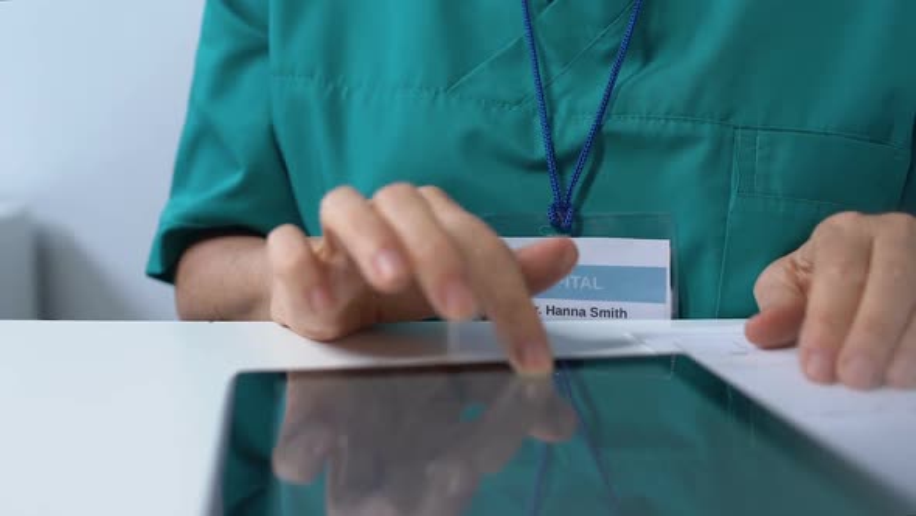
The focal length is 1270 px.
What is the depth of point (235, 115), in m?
0.76
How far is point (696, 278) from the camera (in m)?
0.70
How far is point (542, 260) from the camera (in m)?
0.55
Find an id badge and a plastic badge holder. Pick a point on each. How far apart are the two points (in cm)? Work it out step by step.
Id badge: at (606, 266), depth: about 67.2 cm
Plastic badge holder: at (598, 230), depth: about 68.9 cm
Offset across the image: about 1.9 cm
Depth offset = 68.9 - 67.2 = 1.7 cm
Distance = sqrt(offset across the image^2 + depth offset^2) = sqrt(1.9^2 + 1.7^2) = 2.5 cm
